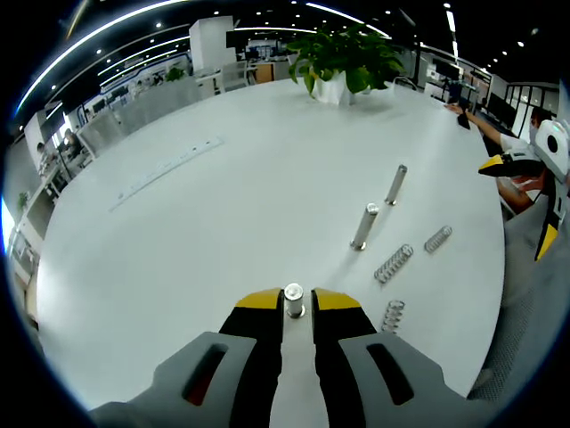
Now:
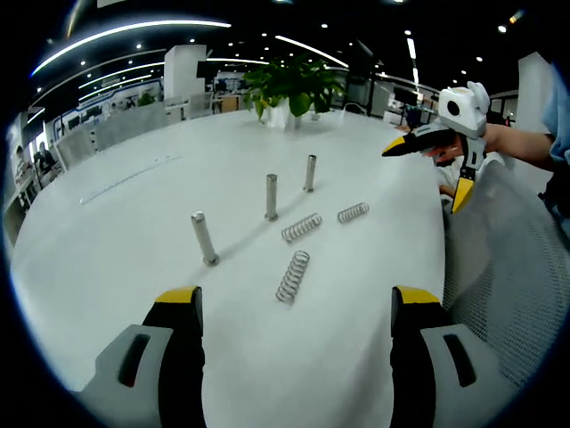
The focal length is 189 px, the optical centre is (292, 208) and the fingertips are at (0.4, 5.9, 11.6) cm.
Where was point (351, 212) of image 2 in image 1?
[438, 239]
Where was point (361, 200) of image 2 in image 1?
[444, 223]
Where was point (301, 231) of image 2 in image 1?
[394, 268]
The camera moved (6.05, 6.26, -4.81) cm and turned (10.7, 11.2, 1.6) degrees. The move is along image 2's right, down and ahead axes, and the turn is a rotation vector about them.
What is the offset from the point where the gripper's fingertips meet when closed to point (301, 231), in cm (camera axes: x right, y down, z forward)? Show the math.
In image 1: (394, 268)
Lens distortion: too large to triangulate
Estimated depth ~ 22.2 cm
Right of the camera = (x - centre x) * depth / focal length = (301 - 292) * 22.2 / 189 = 1.1 cm
Down from the camera = (y - centre y) * depth / focal length = (231 - 208) * 22.2 / 189 = 2.7 cm
Offset = (right, down, depth) - fingertips = (1.1, 2.7, 22.2) - (0.4, 5.9, 11.6) = (0.7, -3.2, 10.6) cm
Between the fingers? no
